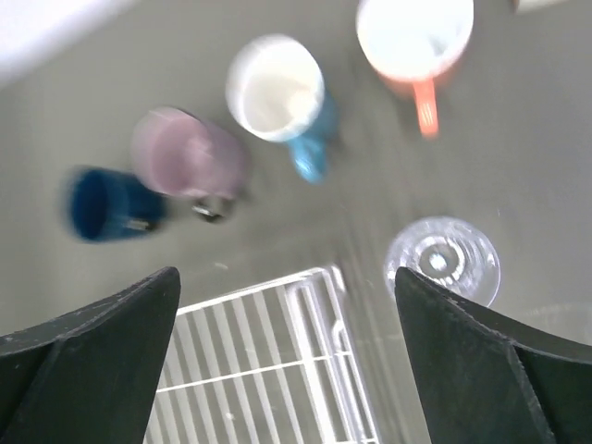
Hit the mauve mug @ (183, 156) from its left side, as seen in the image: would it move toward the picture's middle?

yes

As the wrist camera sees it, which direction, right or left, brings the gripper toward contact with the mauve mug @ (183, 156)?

left

